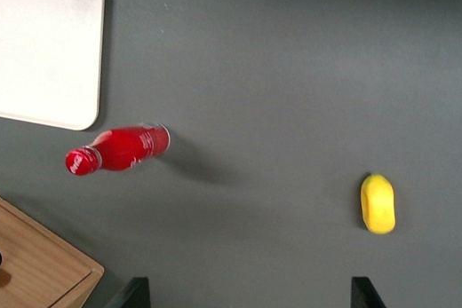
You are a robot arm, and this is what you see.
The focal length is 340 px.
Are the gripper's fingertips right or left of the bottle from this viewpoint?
Right
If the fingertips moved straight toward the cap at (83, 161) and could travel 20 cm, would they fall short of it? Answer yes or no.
Yes
